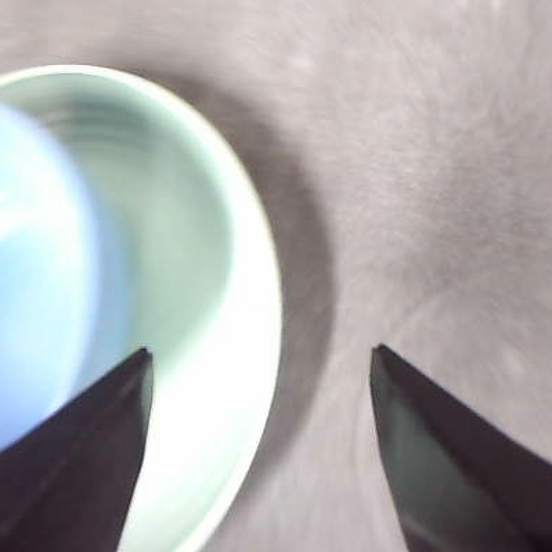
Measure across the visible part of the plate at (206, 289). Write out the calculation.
Actual size ≈ 16.4 cm
Opposite edges: (84, 65), (233, 498)
Apparent size = √((233 − 84)² + (498 − 65)²) = 458 px
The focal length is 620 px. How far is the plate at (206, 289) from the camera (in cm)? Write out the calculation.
Distance from the camera = focal length × actual size / apparent size = 620 × 16.4 / 458 = 22.2 cm
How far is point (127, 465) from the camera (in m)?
0.106
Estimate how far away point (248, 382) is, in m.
0.203
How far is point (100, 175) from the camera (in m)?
0.260
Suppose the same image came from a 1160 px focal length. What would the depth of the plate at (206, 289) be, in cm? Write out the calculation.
Distance from the camera = focal length × actual size / apparent size = 1160 × 16.4 / 458 = 41.5 cm
